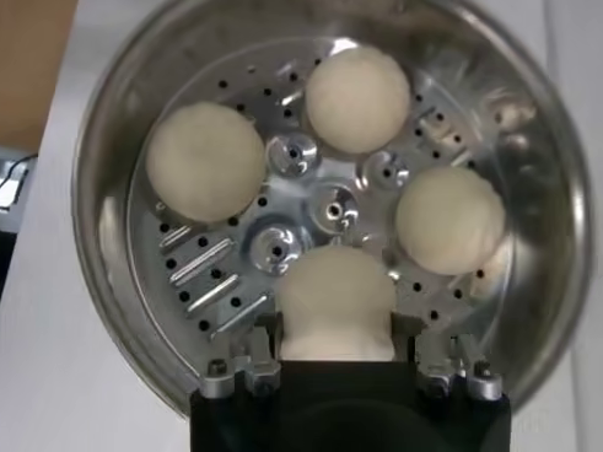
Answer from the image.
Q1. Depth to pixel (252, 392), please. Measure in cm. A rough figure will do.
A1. 14 centimeters from the camera.

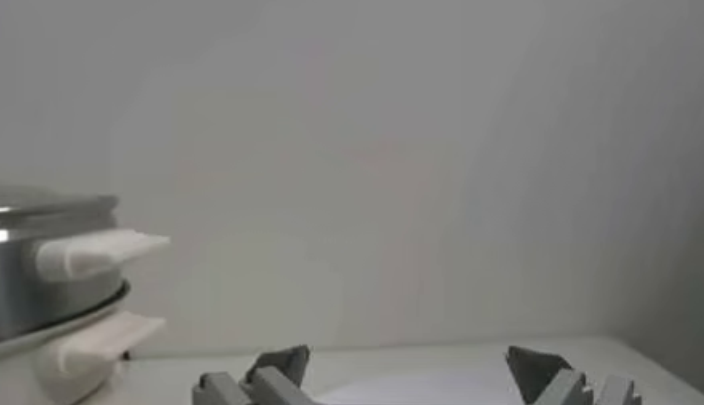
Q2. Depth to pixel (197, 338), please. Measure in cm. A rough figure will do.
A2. 66 centimeters from the camera.

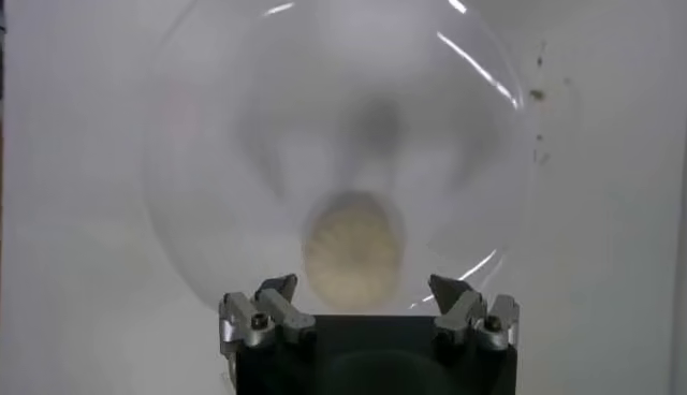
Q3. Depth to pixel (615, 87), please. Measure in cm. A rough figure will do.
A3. 31 centimeters from the camera.

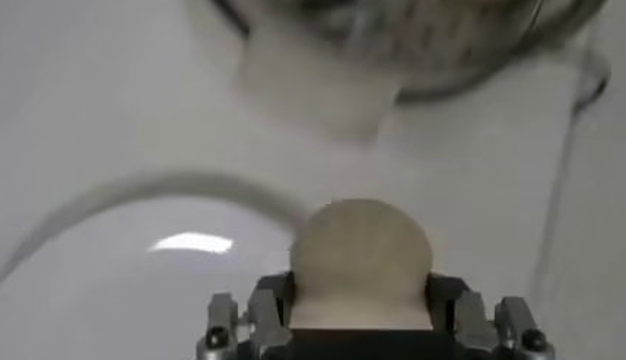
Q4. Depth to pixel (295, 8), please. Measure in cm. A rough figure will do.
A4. 30 centimeters from the camera.

